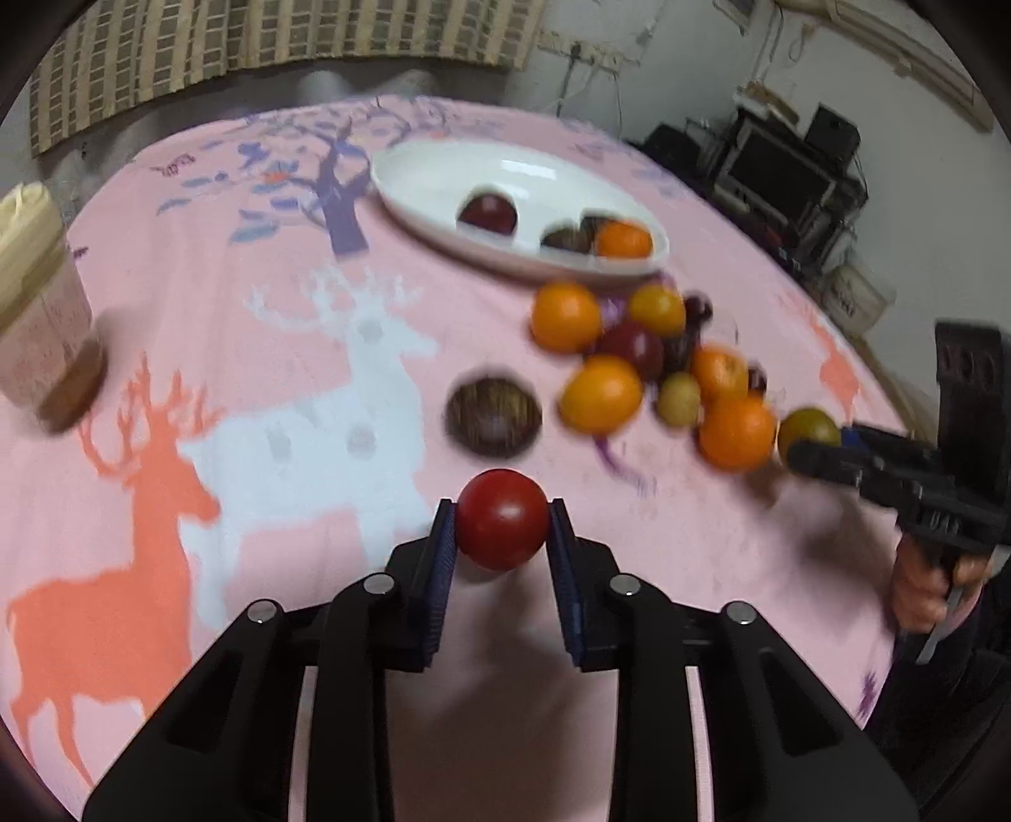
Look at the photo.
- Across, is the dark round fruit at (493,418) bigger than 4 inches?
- No.
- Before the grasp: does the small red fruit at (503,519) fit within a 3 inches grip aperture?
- Yes.
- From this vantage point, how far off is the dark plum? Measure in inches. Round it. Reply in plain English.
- The dark plum has a depth from the camera of 9 inches.
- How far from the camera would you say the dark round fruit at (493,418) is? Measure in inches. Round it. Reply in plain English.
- The dark round fruit at (493,418) is at a depth of 6 inches.
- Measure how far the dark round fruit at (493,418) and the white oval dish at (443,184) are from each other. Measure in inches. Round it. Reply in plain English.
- Going straight from the dark round fruit at (493,418) to the white oval dish covers 10 inches.
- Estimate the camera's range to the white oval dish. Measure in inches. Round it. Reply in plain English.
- The range from the camera to the white oval dish is 12 inches.
